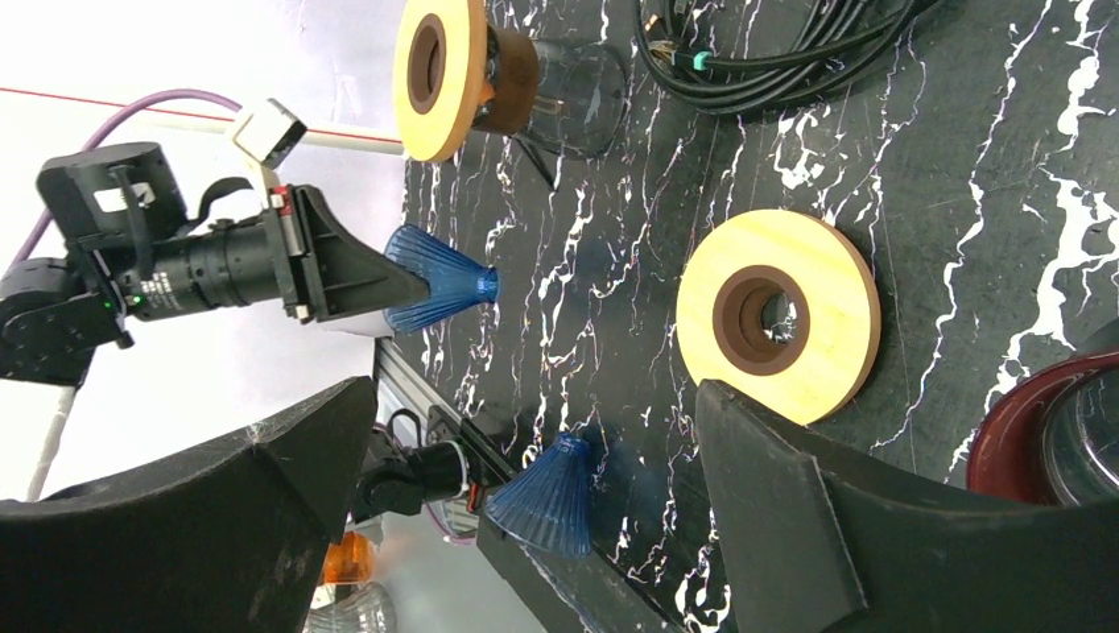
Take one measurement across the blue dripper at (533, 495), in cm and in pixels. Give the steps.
True size ≈ 7.7 cm
Edge pixels: (492, 496), (588, 494)
Apparent size = √((588 − 492)² + (496 − 494)²) = 96 px
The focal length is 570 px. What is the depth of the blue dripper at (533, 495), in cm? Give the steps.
Depth = focal length × true size ÷ apparent size = 570 × 7.7 ÷ 96 = 45.7 cm
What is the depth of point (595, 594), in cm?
48.3
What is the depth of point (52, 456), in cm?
40.1
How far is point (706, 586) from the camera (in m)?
0.385
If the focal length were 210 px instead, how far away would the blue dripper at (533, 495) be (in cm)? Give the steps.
Depth = focal length × true size ÷ apparent size = 210 × 7.7 ÷ 96 = 16.8 cm
